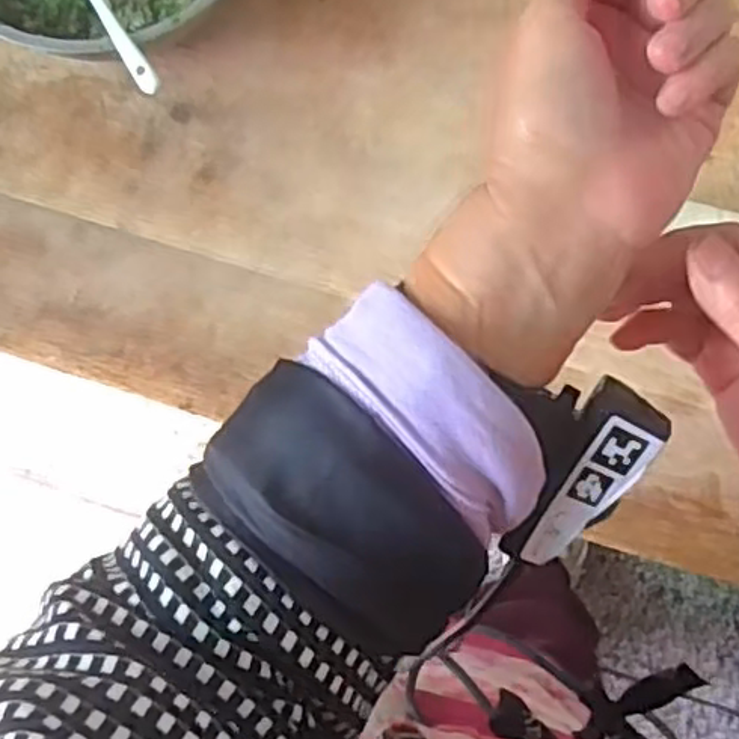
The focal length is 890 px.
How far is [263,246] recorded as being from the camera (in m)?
0.594

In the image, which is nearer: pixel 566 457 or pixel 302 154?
pixel 566 457

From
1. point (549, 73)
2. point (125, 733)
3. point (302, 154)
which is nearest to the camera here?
point (125, 733)

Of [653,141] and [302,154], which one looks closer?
[653,141]

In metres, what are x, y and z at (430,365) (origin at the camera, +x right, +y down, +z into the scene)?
(0.019, -0.002, 0.277)

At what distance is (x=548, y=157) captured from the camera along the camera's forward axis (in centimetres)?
28.3

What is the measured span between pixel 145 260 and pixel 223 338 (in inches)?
3.05

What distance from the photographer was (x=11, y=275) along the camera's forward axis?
593mm

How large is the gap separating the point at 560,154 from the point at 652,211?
0.036 metres

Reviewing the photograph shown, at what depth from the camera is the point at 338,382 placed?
0.289 m

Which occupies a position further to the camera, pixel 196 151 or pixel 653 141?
pixel 196 151

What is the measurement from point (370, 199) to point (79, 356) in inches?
8.56

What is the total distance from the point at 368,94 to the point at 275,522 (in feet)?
1.343

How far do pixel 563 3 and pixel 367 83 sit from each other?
1.114 feet

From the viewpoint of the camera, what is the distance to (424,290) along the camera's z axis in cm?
29.9

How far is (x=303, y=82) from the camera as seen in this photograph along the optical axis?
613mm

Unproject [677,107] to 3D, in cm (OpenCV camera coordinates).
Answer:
(10.0, -8.5, 28.6)

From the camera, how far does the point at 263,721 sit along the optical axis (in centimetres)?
26.9

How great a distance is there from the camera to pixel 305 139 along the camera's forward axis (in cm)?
60.7

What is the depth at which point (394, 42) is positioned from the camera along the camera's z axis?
612mm

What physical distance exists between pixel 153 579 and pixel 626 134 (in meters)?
0.207

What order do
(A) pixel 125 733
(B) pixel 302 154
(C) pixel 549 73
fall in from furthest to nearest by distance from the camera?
(B) pixel 302 154, (C) pixel 549 73, (A) pixel 125 733

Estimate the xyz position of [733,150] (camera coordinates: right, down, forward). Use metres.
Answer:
(0.255, -0.154, 0.617)
